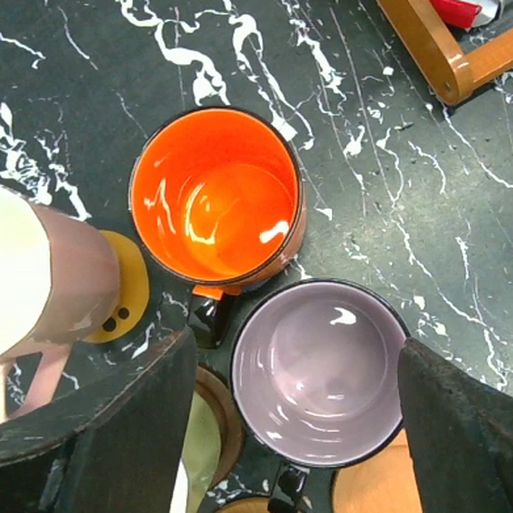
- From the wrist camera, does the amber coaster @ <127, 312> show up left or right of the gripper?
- left
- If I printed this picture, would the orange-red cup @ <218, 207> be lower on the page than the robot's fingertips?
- no
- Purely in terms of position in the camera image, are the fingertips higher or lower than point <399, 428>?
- higher
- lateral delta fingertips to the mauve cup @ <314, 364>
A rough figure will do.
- 1 cm to the right
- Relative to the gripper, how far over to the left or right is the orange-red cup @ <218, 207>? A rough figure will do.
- 5 cm to the left
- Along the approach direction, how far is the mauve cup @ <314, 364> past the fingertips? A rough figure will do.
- 9 cm
